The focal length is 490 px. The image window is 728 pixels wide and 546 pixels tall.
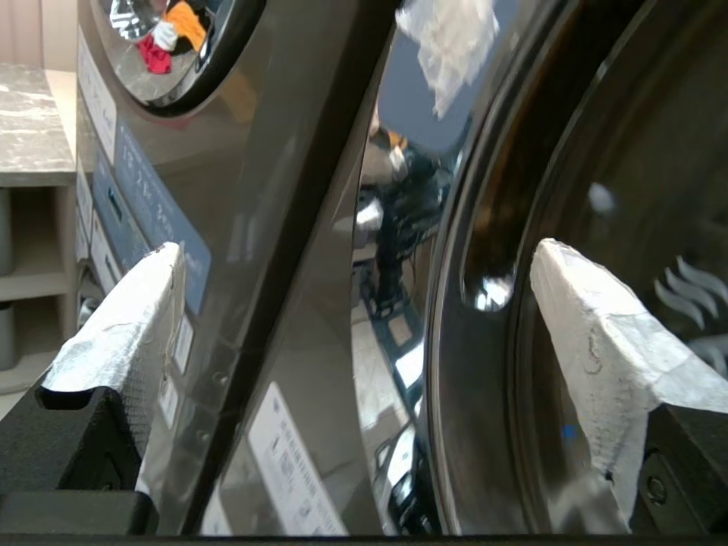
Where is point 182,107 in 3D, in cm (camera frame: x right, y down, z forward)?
(-18.0, -16.4, 47.4)

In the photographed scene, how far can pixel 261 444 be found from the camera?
17.22 inches

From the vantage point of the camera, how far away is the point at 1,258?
45.08 inches

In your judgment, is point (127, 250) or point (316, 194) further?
point (127, 250)

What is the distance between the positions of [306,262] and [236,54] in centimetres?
19.3

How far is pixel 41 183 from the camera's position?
3.208 feet

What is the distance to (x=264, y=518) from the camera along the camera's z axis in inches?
17.78

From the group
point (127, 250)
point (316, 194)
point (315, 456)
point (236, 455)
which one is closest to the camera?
point (315, 456)

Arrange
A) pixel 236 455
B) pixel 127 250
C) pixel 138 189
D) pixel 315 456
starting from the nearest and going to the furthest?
pixel 315 456 < pixel 236 455 < pixel 138 189 < pixel 127 250

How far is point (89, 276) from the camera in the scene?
994 millimetres

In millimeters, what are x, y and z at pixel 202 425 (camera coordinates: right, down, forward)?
(-214, 200, 635)

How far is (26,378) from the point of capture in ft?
4.678

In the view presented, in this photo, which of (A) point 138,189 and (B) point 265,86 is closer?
(B) point 265,86

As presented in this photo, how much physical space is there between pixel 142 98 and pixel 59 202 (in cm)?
83.9

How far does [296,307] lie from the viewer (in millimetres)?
369

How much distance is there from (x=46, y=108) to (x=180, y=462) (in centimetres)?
92.8

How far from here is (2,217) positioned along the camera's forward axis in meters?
1.066

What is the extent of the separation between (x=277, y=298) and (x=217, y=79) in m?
0.209

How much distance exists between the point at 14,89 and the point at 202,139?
40.82 inches

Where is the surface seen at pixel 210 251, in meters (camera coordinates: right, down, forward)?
(-0.154, -0.022, 0.483)

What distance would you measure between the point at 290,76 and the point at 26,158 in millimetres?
904

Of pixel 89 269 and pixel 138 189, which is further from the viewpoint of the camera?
pixel 89 269

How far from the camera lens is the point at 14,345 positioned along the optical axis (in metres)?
1.380
